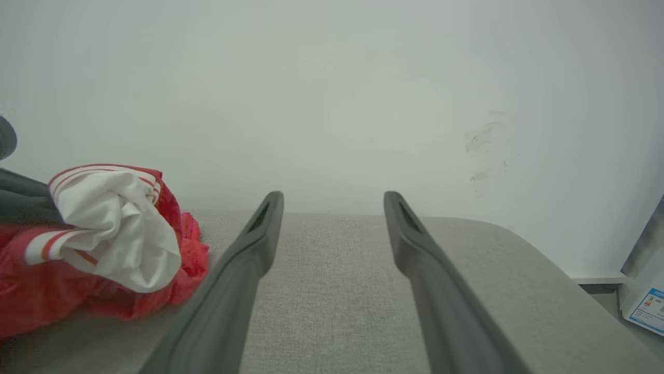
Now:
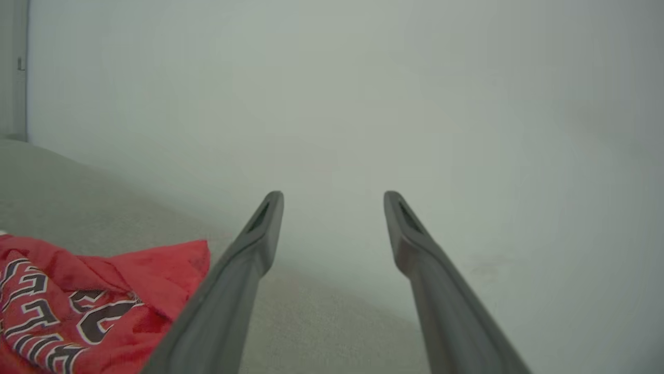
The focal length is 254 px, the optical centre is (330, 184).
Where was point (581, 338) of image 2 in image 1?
[589, 174]
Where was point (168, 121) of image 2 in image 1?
[104, 123]
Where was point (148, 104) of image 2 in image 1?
[75, 114]
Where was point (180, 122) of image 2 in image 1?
[117, 119]
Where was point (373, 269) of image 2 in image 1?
[374, 188]
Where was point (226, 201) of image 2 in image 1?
[203, 181]
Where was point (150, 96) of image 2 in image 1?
[73, 104]
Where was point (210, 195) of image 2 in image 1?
[184, 182]
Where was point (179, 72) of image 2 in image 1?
[89, 64]
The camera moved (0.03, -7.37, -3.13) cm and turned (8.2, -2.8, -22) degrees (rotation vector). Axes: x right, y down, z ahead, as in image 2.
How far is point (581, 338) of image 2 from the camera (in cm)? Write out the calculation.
Match in image 1: (589, 174)
Lens distortion: too large to triangulate
Estimated depth: about 57.4 cm
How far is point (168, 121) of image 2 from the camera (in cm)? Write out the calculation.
Match in image 1: (104, 123)
Lens distortion: too large to triangulate
Estimated depth: about 65.1 cm
